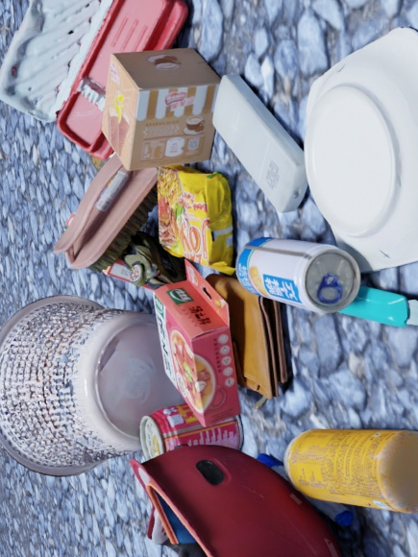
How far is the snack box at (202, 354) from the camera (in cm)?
88.2
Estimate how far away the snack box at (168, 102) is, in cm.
89.3
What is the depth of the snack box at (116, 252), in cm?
110.7
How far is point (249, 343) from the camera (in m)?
0.853
